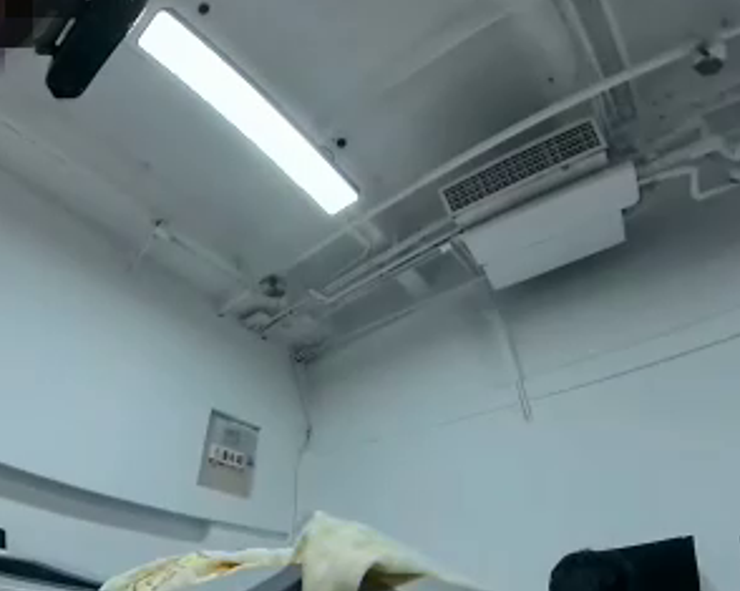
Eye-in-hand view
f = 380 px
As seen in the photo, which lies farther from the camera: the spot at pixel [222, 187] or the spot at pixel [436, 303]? That would be the spot at pixel [436, 303].
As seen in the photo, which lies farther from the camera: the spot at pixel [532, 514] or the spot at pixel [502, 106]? That would be the spot at pixel [502, 106].
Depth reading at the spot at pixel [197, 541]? About 1.99 m from the camera.
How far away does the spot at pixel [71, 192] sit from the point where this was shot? I'd say 2.09 m.
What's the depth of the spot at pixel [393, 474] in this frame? Looks like 2.35 m.
